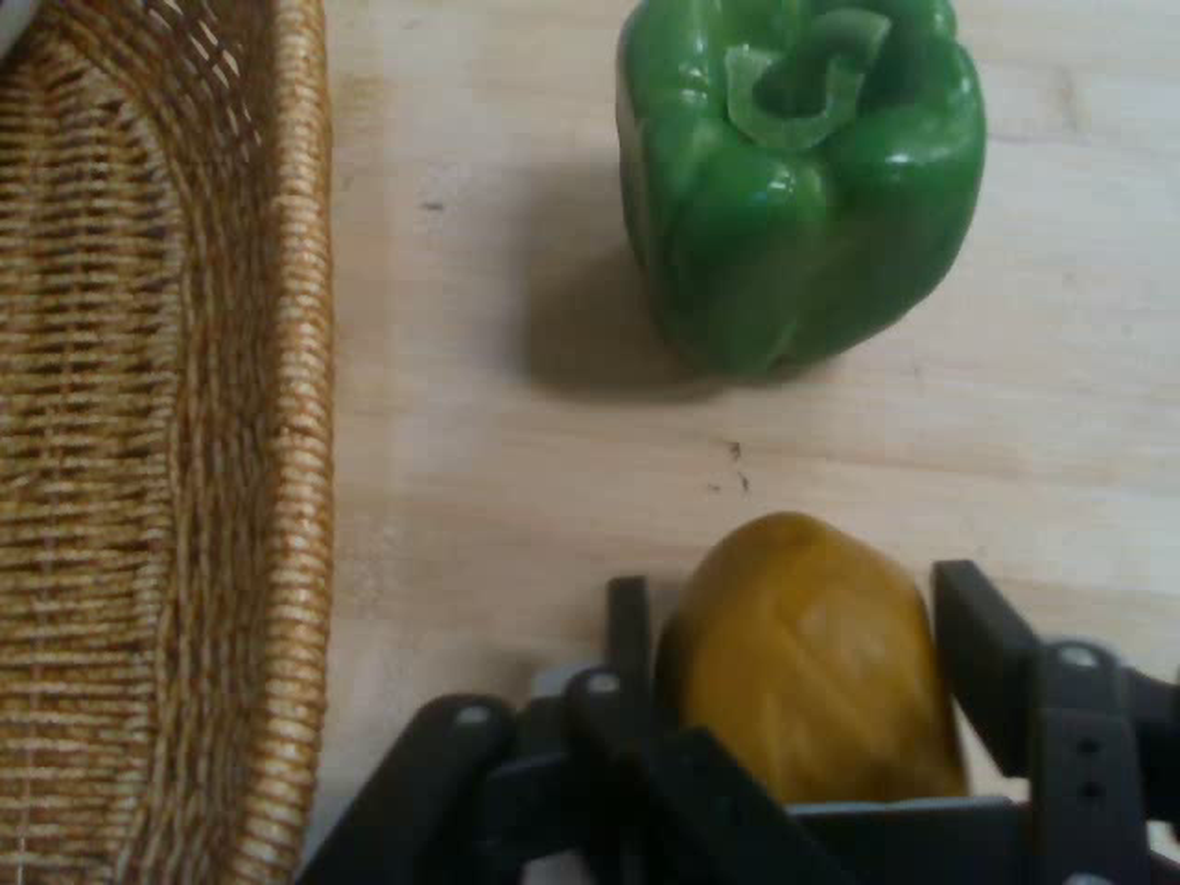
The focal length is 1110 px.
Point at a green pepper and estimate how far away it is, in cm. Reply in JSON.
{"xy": [802, 176], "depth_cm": 20.5}
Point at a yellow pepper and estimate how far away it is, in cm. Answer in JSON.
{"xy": [812, 666], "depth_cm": 15.6}
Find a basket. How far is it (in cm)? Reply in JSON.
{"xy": [168, 463], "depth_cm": 24.5}
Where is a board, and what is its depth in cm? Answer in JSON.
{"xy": [482, 480], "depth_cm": 25.5}
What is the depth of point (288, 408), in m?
0.18
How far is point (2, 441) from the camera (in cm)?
24.8
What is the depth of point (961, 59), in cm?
20.8
